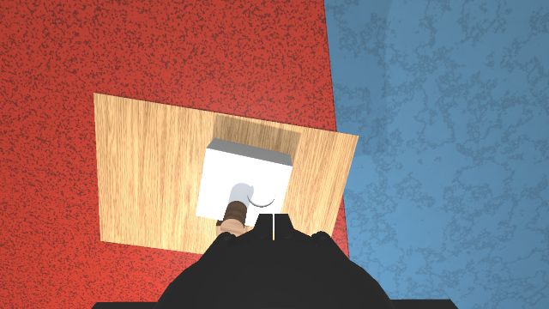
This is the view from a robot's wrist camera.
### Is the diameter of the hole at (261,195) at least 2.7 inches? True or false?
False

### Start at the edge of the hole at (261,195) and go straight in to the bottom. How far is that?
0.2 inches

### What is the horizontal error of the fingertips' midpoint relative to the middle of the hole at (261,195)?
3.7 inches

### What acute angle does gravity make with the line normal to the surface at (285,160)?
90°

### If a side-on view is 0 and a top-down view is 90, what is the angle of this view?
72°

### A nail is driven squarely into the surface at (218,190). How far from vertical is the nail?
0°

